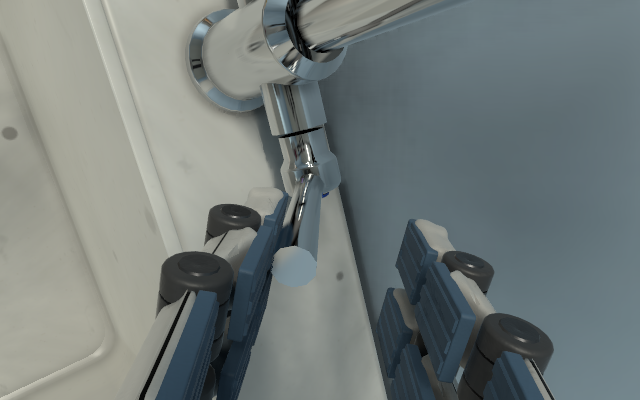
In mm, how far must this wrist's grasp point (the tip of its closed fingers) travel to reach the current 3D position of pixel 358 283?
165

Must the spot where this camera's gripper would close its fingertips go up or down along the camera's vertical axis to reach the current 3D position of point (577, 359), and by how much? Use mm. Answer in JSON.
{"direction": "down", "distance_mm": 40}

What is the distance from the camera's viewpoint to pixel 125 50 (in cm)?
21.4

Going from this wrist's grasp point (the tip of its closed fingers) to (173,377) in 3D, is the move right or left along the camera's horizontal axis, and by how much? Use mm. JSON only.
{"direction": "left", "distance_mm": 26}

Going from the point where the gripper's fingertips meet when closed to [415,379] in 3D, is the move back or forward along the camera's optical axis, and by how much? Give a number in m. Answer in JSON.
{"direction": "back", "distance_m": 0.025}

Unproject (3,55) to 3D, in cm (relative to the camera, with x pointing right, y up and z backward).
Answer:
(-30.8, 14.1, -43.6)

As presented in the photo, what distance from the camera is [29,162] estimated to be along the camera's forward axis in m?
0.455

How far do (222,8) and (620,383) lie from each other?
256mm

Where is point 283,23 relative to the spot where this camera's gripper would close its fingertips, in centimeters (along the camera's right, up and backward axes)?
(-1.9, 9.7, -2.3)

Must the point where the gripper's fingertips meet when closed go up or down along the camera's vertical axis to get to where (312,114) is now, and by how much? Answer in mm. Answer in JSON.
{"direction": "up", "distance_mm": 68}

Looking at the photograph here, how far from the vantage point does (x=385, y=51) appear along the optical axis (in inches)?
8.96

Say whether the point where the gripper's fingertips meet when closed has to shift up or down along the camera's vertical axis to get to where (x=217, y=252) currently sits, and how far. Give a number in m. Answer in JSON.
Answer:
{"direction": "up", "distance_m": 0.017}

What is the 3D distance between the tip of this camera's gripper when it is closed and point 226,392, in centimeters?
4.9

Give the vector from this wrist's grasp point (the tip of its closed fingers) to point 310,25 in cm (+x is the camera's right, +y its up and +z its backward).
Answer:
(-0.8, 9.4, -1.7)

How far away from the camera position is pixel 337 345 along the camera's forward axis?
29.9 centimetres

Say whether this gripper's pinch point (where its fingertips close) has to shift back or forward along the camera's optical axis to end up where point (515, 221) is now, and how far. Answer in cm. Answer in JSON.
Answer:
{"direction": "forward", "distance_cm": 5.2}

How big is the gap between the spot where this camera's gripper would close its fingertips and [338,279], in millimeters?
152

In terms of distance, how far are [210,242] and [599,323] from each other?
161 millimetres

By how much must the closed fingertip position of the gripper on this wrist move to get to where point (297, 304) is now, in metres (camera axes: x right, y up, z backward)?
(-0.019, -0.035, -0.133)

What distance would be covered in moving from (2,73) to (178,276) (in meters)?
0.470
